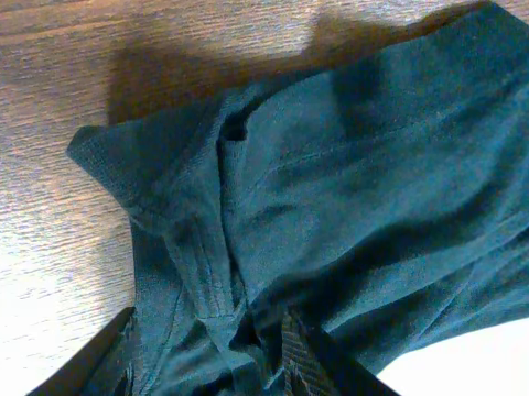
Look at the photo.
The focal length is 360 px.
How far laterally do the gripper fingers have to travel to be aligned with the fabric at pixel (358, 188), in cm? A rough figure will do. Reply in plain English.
I'd say 6 cm to the right.
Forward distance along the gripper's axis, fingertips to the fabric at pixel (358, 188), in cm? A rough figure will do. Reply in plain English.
Roughly 6 cm ahead of the tips.
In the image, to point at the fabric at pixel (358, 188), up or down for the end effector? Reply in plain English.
Shift up.
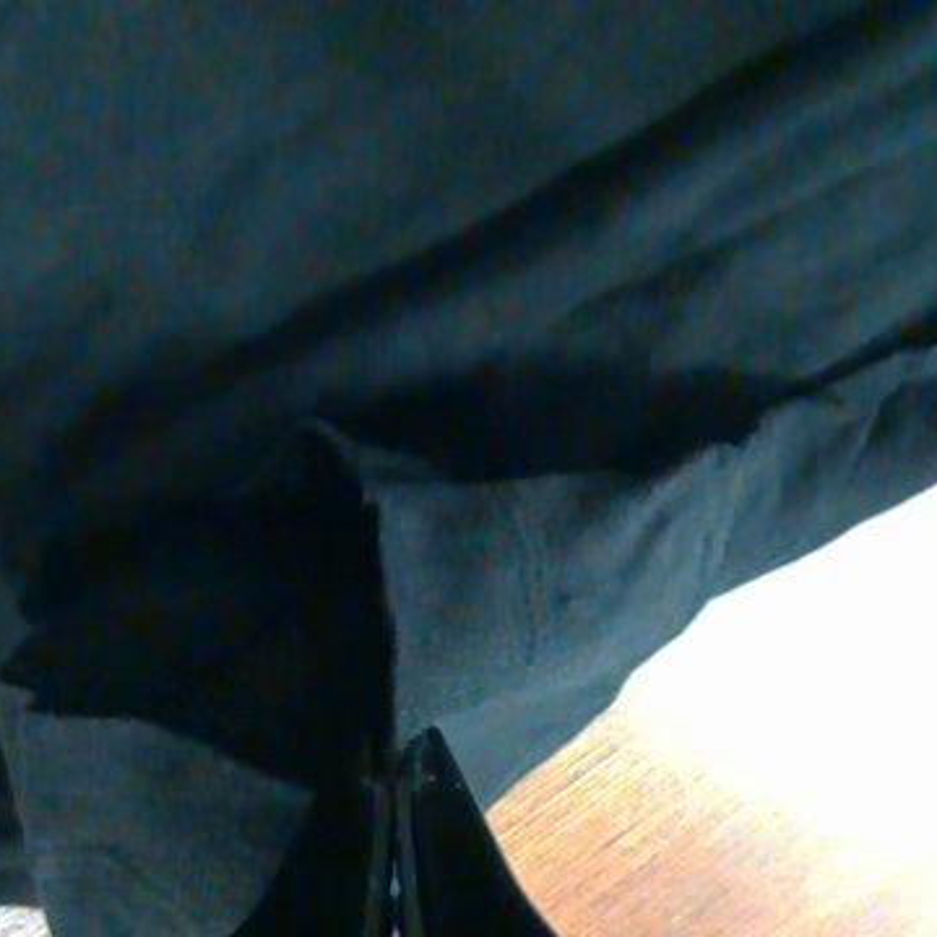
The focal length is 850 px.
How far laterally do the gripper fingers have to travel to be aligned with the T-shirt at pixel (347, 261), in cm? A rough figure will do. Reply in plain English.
I'd say 1 cm to the left.
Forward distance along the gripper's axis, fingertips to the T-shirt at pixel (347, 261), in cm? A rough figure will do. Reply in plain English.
Roughly 10 cm ahead of the tips.
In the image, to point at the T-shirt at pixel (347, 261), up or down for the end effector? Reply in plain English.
Shift up.
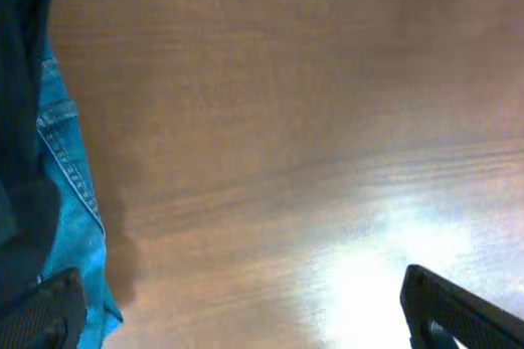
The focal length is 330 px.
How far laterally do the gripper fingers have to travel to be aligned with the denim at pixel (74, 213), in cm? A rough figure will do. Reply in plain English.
I'd say 15 cm to the left.
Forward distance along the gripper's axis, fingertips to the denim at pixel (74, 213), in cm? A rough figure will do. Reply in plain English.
Roughly 17 cm ahead of the tips.
